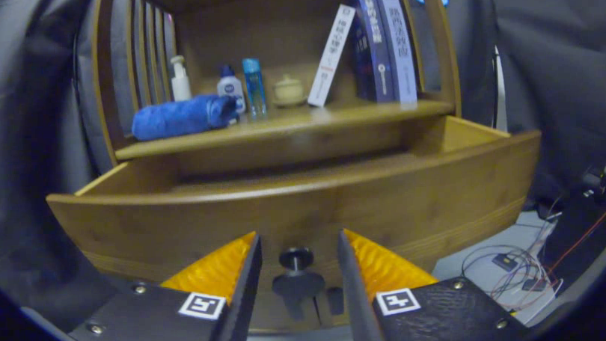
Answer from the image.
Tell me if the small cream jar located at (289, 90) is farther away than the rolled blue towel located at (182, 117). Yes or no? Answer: yes
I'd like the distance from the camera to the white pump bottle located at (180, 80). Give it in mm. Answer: About 484mm from the camera.
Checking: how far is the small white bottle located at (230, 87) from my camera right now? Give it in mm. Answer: Looks like 529mm.
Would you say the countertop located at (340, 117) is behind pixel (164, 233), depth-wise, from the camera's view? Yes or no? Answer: yes
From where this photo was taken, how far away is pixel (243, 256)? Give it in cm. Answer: It's roughly 11cm from the lens.
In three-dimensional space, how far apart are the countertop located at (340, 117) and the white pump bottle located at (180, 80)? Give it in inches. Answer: About 16in apart.
